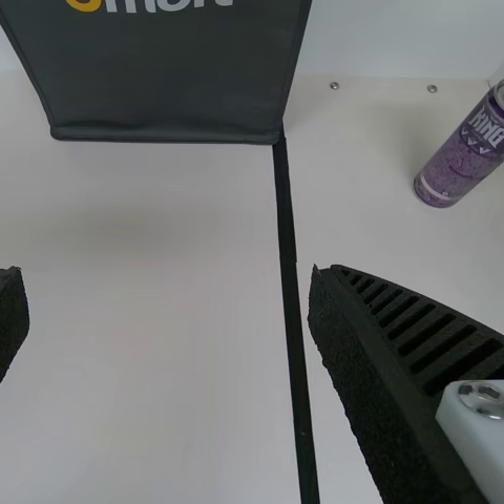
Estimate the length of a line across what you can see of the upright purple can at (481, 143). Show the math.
Actual size ≈ 5.6 cm
Opposite edges: (460, 126), (503, 162)
Size in pixels = √((503 − 460)² + (162 − 126)²) = 56 px
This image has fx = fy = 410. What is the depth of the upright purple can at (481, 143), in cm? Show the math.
Distance = focal length × actual size ÷ size in pixels = 410 × 5.6 ÷ 56 = 41.0 cm
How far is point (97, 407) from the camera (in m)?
0.404
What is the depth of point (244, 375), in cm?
41.9
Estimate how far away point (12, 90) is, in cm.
57.3
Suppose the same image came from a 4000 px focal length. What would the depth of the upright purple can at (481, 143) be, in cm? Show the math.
Distance = focal length × actual size ÷ size in pixels = 4000 × 5.6 ÷ 56 = 400.0 cm
